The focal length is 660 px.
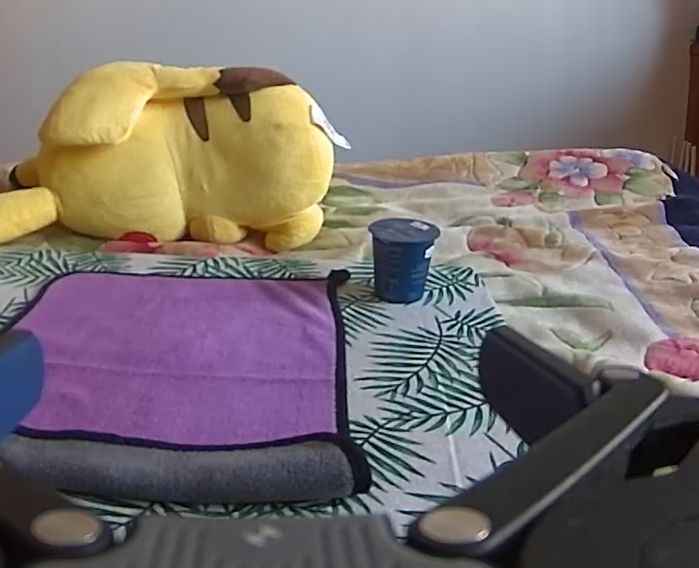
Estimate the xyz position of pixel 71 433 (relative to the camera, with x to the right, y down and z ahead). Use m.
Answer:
(-0.168, 0.098, 0.378)

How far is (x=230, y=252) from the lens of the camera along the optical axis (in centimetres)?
76.5

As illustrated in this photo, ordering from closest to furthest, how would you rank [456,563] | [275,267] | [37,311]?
[456,563]
[37,311]
[275,267]

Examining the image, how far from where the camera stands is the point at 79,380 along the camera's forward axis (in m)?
0.448

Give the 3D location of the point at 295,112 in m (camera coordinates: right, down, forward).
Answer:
(-0.063, -0.205, 0.771)

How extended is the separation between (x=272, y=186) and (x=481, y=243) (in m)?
0.264

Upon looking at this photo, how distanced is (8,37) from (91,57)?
274mm

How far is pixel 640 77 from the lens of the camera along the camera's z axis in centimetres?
170.6

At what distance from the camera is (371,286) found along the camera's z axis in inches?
25.65

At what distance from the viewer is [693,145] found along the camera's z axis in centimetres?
172.4

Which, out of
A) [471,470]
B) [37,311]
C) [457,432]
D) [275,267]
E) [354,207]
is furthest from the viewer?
[354,207]

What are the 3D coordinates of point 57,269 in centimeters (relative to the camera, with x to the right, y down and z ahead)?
(-30.3, -0.9, 64.3)

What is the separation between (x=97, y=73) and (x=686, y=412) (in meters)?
0.797

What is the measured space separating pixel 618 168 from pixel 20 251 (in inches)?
35.19

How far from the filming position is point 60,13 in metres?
1.601

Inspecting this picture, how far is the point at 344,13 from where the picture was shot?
1.635 metres

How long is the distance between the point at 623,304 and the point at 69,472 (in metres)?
0.545

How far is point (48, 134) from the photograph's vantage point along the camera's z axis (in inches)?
27.79

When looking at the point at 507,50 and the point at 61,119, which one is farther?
the point at 507,50

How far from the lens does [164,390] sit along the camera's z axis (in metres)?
0.451

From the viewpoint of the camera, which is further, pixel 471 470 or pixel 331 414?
pixel 331 414

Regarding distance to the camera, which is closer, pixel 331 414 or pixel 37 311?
pixel 331 414

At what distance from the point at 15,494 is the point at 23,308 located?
1.838ft
